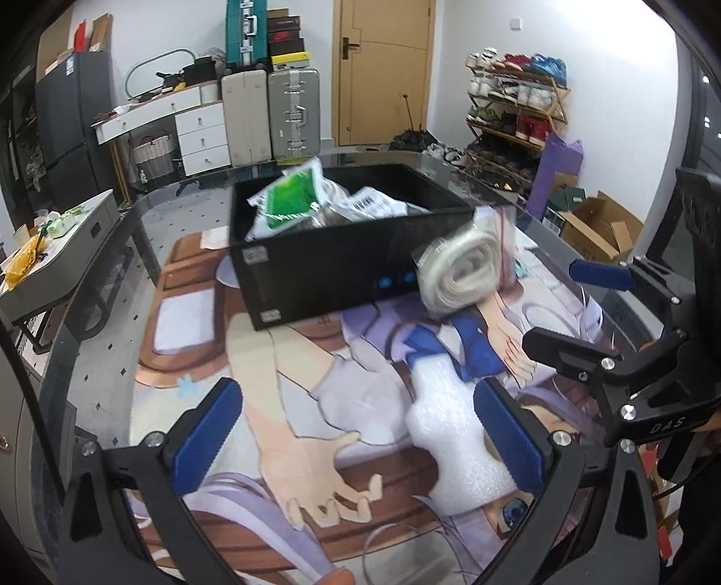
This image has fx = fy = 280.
Need depth of pixel <481, 300> from the camera.
[A] 22.5 centimetres
[B] 8.1 centimetres
[C] 4.9 centimetres
[D] 13.5 centimetres

[A] 22.5 centimetres

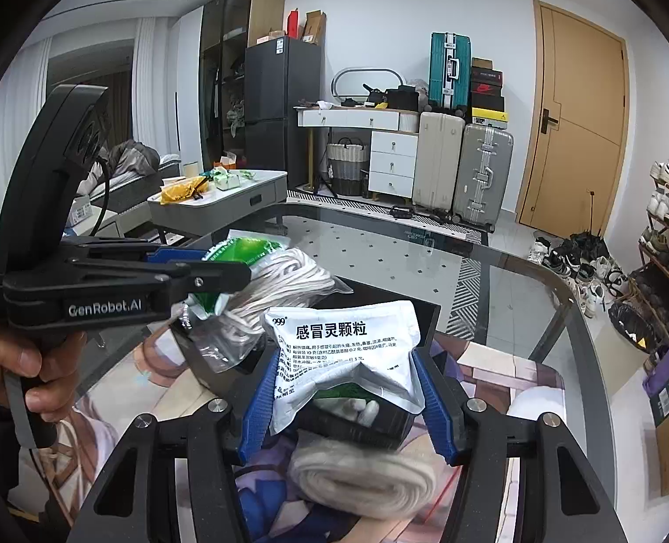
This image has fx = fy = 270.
Need depth of pixel <188, 145> from the camera.
[A] 149.0 centimetres
[B] 477.1 centimetres
[C] 853.7 centimetres
[D] 266.7 centimetres

[D] 266.7 centimetres

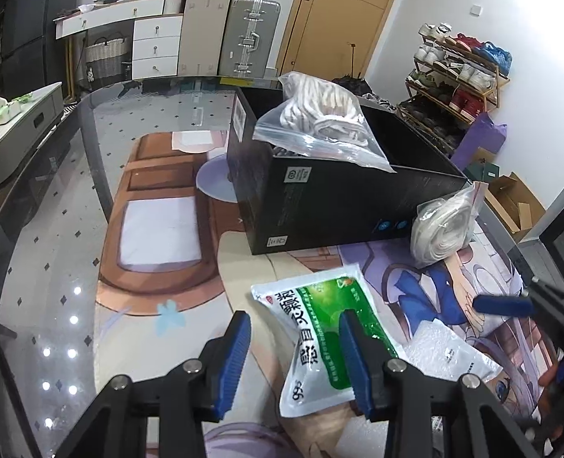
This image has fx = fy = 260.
Need depth of pixel <235, 265> from the camera.
[A] 9.7 centimetres
[B] 16.0 centimetres

[B] 16.0 centimetres

